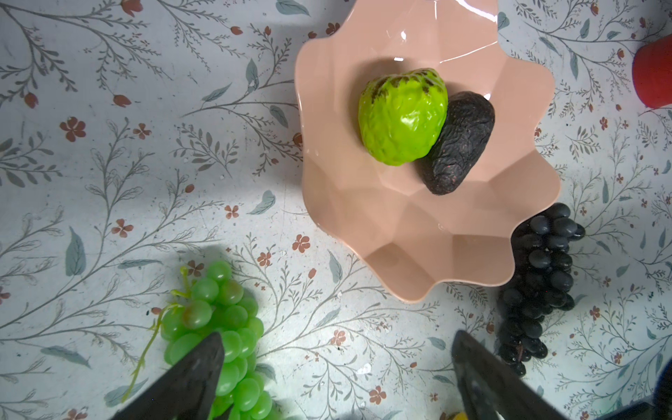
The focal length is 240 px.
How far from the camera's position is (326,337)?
23.3 centimetres

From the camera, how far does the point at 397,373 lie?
0.252m

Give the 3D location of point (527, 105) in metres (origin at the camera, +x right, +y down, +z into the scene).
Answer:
(0.185, -0.094, 0.227)

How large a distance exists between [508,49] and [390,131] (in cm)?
24.2

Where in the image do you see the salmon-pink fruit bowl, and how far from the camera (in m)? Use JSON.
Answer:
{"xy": [400, 232], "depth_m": 0.229}

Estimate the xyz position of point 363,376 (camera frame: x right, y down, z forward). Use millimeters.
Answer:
(28, 160, 242)

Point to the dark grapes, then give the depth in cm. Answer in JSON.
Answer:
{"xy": [542, 276], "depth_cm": 24.4}

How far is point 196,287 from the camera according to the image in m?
0.173

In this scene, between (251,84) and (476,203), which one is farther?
(476,203)

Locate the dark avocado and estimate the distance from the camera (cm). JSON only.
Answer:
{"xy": [458, 145], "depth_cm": 21.0}

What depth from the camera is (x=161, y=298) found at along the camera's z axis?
7.77 inches

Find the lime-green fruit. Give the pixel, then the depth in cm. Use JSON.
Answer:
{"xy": [401, 116], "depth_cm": 17.8}

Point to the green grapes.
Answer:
(218, 326)

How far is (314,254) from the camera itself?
0.230 meters

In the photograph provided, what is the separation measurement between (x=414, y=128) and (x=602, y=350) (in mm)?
422

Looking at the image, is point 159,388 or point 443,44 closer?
point 159,388

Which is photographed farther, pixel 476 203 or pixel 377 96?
pixel 476 203

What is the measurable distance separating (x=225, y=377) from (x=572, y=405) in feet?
1.464

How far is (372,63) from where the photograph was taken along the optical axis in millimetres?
215

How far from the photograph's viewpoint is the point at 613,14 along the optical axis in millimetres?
341

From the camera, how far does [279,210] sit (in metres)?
0.222

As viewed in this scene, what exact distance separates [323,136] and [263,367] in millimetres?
203
